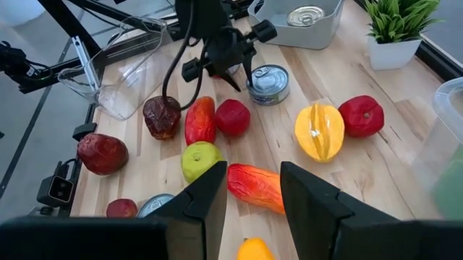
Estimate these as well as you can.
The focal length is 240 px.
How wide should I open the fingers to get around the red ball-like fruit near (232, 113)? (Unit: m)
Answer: 0.061
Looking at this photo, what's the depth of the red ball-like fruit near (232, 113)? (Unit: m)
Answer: 0.413
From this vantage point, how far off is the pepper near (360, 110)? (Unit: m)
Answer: 0.353
